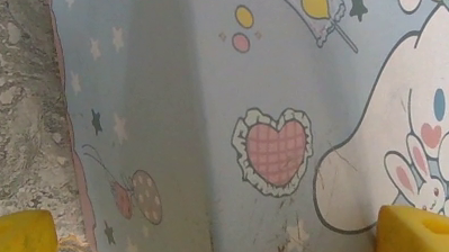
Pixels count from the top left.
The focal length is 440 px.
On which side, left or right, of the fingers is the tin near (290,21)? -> right
